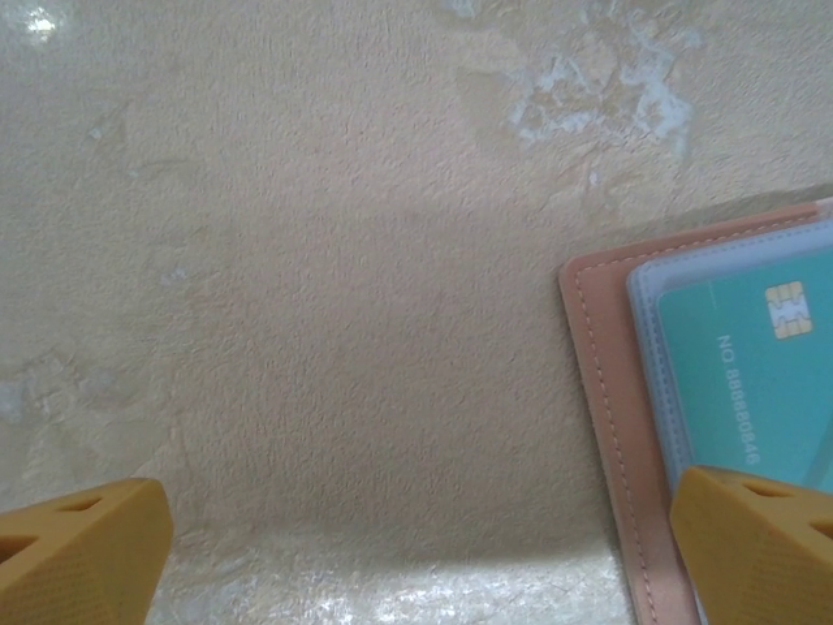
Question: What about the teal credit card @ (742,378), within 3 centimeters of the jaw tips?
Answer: No

